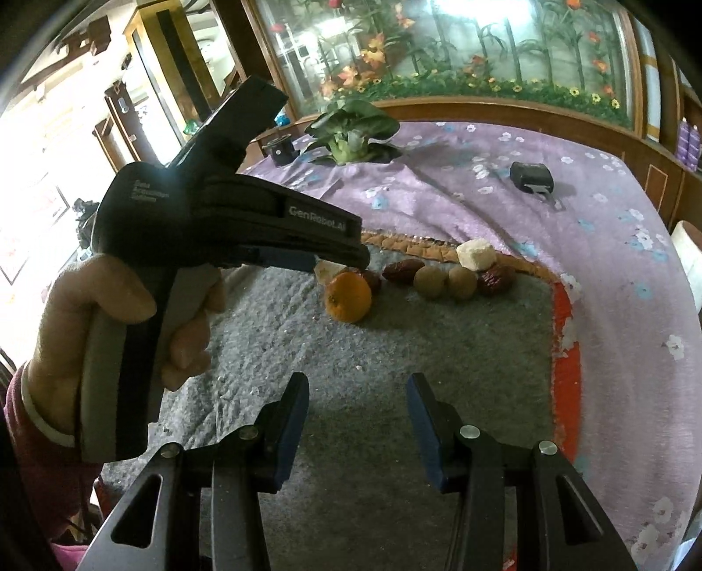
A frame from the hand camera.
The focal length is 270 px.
* **depth of point (220, 330):** 22.5cm
* **depth at point (508, 323):** 15.4cm
* **point (365, 398) distance from viewpoint:** 15.4cm
* **point (429, 450) camera distance:** 7.6cm
* **point (367, 313) camera range:** 19.4cm
